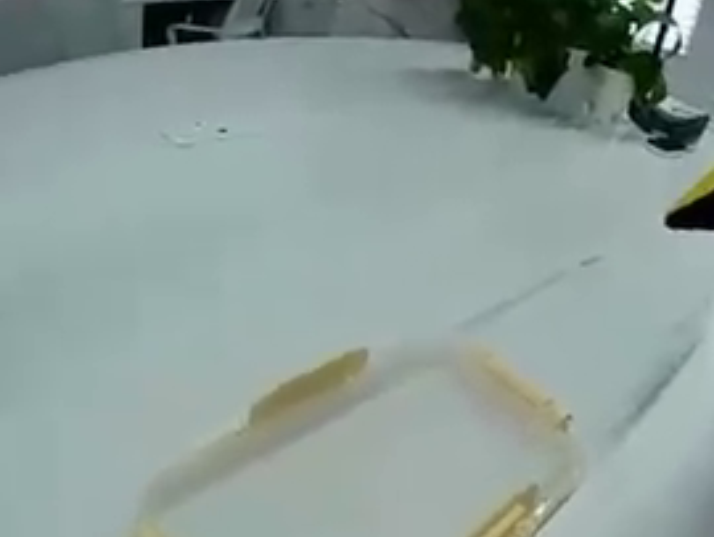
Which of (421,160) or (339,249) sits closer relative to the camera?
(339,249)

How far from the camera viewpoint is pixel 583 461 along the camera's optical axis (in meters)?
0.235

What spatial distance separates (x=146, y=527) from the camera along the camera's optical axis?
0.183 m

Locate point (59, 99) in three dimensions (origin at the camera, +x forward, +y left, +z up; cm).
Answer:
(68.3, 41.7, 25.3)

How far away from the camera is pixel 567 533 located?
0.653 ft

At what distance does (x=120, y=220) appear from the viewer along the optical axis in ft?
1.263

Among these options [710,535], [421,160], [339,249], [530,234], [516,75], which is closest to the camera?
[710,535]

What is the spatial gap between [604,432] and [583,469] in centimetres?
3.2

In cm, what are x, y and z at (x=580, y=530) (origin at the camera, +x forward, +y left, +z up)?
(20.1, -9.2, -10.7)

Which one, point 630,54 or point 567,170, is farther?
point 630,54

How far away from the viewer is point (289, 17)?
297.3cm

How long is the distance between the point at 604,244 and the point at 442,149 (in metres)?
0.217

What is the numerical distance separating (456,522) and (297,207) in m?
0.281

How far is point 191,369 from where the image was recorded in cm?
26.1

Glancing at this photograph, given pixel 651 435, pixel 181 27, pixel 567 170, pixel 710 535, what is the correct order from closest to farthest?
1. pixel 710 535
2. pixel 651 435
3. pixel 567 170
4. pixel 181 27

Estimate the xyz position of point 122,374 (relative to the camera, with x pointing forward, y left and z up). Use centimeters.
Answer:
(25.2, 11.5, -4.7)

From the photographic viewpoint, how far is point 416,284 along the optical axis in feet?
1.145

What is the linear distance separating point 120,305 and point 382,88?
2.079ft

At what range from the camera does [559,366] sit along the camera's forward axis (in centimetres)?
29.6

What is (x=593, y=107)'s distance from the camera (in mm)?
851

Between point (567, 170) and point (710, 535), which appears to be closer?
point (710, 535)

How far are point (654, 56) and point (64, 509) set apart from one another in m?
0.940

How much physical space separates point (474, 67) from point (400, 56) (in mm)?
175
